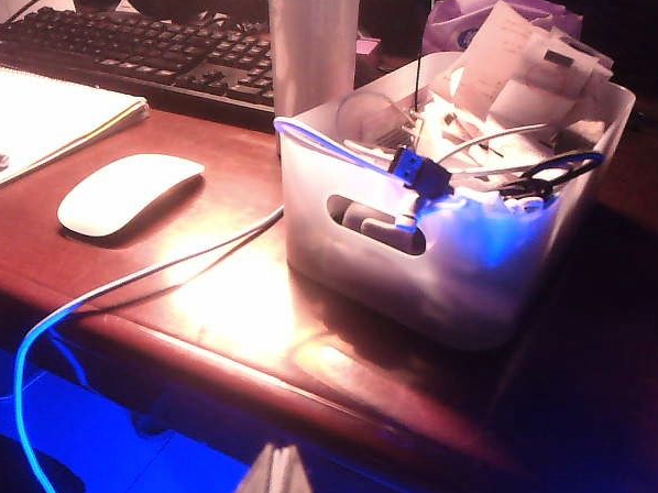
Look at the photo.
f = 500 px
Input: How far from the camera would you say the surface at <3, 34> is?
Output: ~651 mm
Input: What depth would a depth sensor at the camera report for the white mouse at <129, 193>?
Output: ~370 mm
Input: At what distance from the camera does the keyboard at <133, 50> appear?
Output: ~589 mm
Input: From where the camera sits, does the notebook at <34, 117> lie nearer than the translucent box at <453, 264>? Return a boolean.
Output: False
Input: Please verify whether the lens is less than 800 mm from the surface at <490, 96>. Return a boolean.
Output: True
